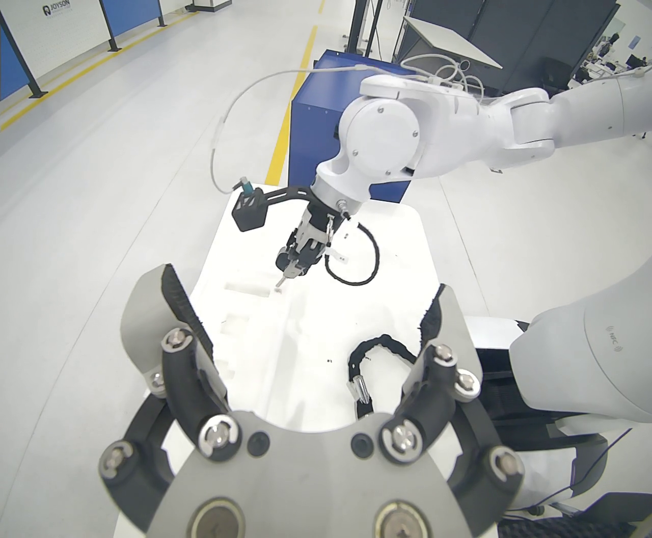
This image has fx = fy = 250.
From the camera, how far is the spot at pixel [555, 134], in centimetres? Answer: 26.5cm.
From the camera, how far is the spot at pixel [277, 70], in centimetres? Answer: 289.2cm.
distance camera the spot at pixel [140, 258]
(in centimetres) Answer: 125.8cm.
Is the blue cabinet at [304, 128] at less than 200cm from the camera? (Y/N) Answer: Y.
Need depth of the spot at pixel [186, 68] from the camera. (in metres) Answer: 2.688m.
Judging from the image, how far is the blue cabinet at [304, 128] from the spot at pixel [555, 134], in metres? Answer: 0.602m.
